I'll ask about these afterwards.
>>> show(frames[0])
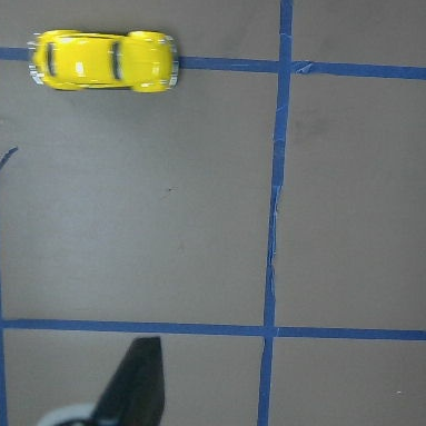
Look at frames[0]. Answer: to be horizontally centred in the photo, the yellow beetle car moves right.
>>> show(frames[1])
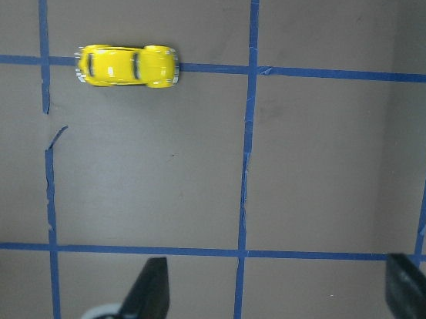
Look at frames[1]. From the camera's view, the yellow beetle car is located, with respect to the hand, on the left.
